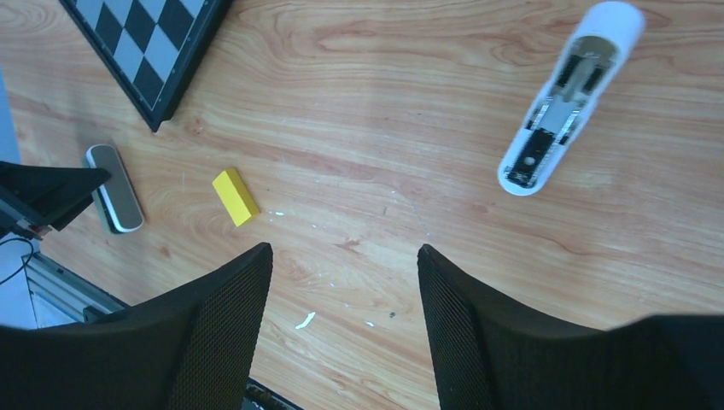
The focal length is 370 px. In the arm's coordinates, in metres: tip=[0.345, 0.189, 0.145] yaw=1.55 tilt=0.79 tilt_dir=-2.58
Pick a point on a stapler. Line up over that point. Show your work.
Stapler: pixel (602, 42)
Where the gripper would land: (439, 193)
Error right in the picture ≈ 0.081 m
Error up in the picture ≈ 0.081 m
Picture right, in the arm's axes = (cos(yaw), sin(yaw)) = (cos(1.55), sin(1.55)) = (0.021, 1.000)
Picture up, in the arm's axes = (-sin(yaw), cos(yaw)) = (-1.000, 0.021)
Move = error right × picture right + error up × picture up = 0.081 × (0.021, 1.000) + 0.081 × (-1.000, 0.021) = (-0.079, 0.083) m
New position = tip + move = (0.345, 0.189) + (-0.079, 0.083) = (0.266, 0.272) m
Length of the move = √((-0.079)² + 0.083²) = 0.115 m
Already lined up (within 0.02 m)? 0.115 ≥ 0.02, so no
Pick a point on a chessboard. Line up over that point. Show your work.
Chessboard: pixel (149, 36)
Where the gripper would land: (439, 193)
Error right in the picture ≈ -0.265 m
Error up in the picture ≈ 0.124 m
Picture right, in the arm's axes = (cos(yaw), sin(yaw)) = (cos(1.55), sin(1.55)) = (0.021, 1.000)
Picture up, in the arm's axes = (-sin(yaw), cos(yaw)) = (-1.000, 0.021)
Move = error right × picture right + error up × picture up = -0.265 × (0.021, 1.000) + 0.124 × (-1.000, 0.021) = (-0.130, -0.262) m
New position = tip + move = (0.345, 0.189) + (-0.130, -0.262) = (0.215, -0.073) m
Length of the move = √((-0.130)² + (-0.262)²) = 0.292 m
Already lined up (within 0.02 m)? 0.292 ≥ 0.02, so no
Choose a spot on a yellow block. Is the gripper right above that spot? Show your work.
Yellow block: pixel (235, 196)
Where the gripper would land: (439, 193)
Error right in the picture ≈ -0.188 m
Error up in the picture ≈ -0.019 m
Picture right, in the arm's axes = (cos(yaw), sin(yaw)) = (cos(1.55), sin(1.55)) = (0.021, 1.000)
Picture up, in the arm's axes = (-sin(yaw), cos(yaw)) = (-1.000, 0.021)
Move = error right × picture right + error up × picture up = -0.188 × (0.021, 1.000) + (-0.019) × (-1.000, 0.021) = (0.015, -0.188) m
New position = tip + move = (0.345, 0.189) + (0.015, -0.188) = (0.360, 0.001) m
Length of the move = √(0.015² + (-0.188)²) = 0.189 m
Lined up (within 0.02 m)? 0.189 ≥ 0.02, so no
